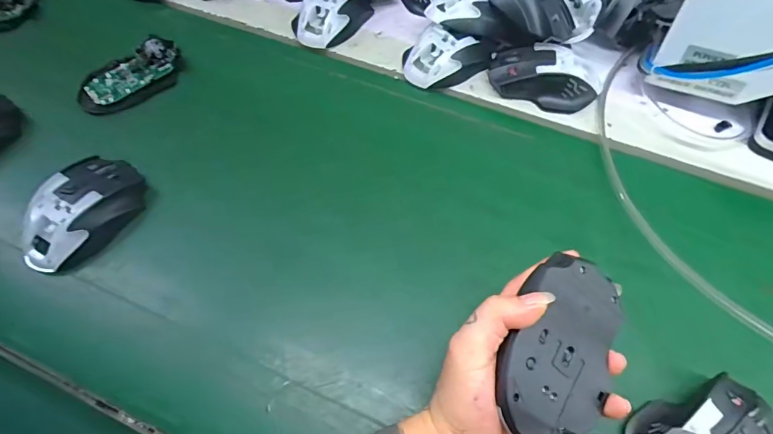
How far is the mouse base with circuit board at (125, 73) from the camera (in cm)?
50.3
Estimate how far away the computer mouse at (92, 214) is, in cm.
42.2
